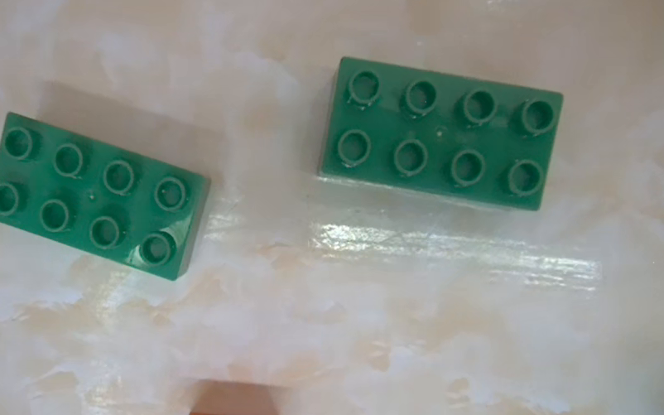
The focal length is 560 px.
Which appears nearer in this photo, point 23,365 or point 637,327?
point 23,365

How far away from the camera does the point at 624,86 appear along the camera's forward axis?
7.91 inches

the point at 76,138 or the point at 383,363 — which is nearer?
the point at 76,138

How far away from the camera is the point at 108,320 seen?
0.179 metres

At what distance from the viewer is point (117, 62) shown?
18.2cm

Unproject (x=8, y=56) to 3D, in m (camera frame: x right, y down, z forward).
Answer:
(-0.109, -0.048, 0.178)

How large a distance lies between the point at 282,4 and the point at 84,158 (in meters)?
0.079

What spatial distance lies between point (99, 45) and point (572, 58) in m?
0.152

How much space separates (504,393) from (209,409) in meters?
0.099

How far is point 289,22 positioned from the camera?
18.9 centimetres

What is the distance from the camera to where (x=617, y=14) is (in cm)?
20.1

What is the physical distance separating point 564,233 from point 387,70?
7.8 centimetres

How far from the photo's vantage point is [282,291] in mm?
186

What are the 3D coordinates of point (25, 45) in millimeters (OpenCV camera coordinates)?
(-103, -51, 178)

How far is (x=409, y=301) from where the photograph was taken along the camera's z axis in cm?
19.1

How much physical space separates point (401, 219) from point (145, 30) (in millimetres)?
102

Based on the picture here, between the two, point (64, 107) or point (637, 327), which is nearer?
point (64, 107)

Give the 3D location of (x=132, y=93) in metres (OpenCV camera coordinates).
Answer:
(-0.067, -0.035, 0.182)

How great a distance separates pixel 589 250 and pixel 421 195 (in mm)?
56

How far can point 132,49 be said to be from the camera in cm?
18.2

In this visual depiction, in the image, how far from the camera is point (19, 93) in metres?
0.178
